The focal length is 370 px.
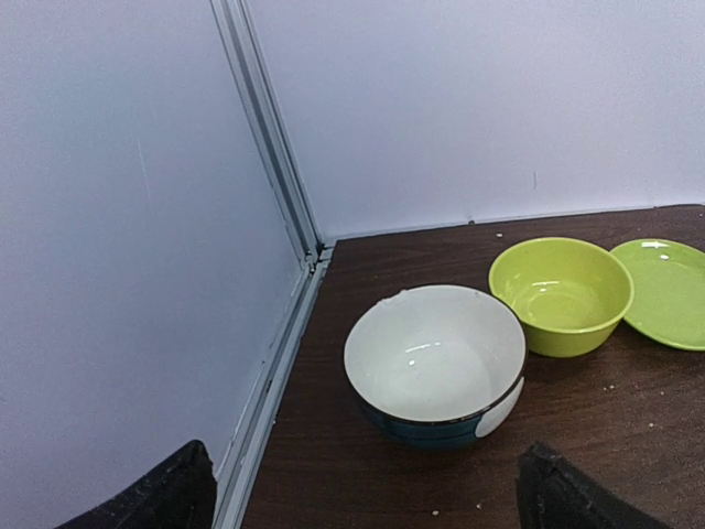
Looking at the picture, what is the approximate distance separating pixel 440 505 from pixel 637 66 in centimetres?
49.5

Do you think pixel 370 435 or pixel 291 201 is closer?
pixel 370 435

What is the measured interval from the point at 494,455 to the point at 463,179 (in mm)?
338

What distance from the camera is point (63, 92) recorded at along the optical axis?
162 mm

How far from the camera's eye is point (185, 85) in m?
0.290

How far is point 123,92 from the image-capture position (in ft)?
0.706

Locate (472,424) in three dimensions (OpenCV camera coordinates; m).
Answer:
(0.057, 0.077, 0.176)

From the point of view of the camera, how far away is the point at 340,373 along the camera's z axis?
0.297 m

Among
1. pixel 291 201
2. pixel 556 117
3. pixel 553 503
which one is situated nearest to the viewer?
pixel 553 503

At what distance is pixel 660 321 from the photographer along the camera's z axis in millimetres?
244

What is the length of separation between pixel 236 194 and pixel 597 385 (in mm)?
377

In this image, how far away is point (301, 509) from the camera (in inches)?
8.03

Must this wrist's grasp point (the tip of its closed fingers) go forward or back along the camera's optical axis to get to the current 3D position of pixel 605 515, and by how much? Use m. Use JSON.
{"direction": "back", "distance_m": 0.041}

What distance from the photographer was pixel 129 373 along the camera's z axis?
20.4 centimetres

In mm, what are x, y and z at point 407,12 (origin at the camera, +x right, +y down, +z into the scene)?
(50, -290, 337)

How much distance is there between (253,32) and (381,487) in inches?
18.83

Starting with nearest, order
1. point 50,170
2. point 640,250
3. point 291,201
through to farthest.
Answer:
point 50,170 < point 640,250 < point 291,201

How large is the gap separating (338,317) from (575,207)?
0.346 m

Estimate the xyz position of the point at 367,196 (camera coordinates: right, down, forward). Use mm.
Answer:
(8, -104, 481)

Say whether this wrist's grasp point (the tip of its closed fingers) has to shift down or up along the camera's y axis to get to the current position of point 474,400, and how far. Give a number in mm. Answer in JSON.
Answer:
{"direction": "down", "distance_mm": 28}

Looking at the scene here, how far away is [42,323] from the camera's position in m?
0.148

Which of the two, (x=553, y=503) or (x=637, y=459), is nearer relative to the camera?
(x=553, y=503)

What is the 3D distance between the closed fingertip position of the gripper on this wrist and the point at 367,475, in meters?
0.146

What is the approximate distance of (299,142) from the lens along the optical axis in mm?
451

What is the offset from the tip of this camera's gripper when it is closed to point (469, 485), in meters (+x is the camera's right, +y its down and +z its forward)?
(0.065, 0.075, 0.102)

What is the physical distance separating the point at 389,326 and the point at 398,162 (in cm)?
26.0

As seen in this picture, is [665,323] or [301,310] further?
[301,310]
